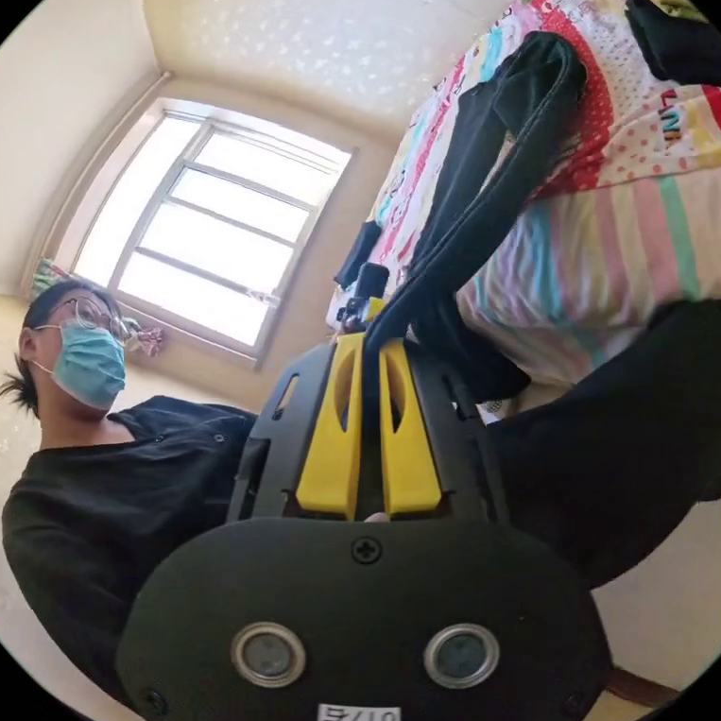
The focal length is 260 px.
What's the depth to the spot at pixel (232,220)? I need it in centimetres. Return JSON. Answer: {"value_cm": 217.6}
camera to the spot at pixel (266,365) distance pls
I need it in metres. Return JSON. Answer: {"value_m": 2.242}
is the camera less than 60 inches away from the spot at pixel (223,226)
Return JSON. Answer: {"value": false}
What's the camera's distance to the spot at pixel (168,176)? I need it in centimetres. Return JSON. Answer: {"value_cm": 189.4}
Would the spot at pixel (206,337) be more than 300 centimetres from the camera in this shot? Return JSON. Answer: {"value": false}
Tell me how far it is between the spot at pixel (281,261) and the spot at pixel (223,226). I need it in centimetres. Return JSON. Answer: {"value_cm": 69.7}
